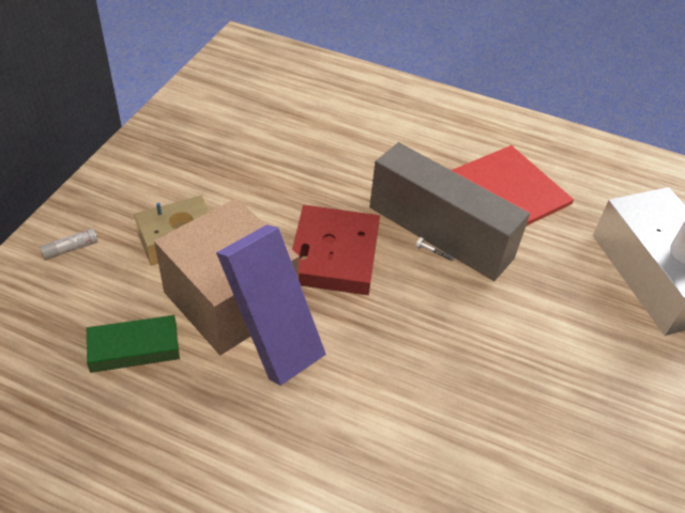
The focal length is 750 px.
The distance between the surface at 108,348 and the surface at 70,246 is 130mm.
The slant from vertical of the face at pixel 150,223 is 90 degrees.
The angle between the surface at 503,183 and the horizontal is 0 degrees.
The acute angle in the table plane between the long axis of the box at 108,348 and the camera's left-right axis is 13 degrees.
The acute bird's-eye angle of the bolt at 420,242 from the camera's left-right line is 32 degrees.
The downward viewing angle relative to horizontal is 48 degrees.
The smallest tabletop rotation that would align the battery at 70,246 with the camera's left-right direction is 31 degrees.
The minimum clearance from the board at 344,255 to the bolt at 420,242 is 38mm.
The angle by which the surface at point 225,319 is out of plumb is 0 degrees.
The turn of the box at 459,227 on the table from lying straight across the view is 38 degrees.
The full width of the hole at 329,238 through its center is 12mm.
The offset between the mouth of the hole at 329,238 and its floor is 4mm.
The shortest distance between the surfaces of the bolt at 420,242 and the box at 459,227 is 4mm.
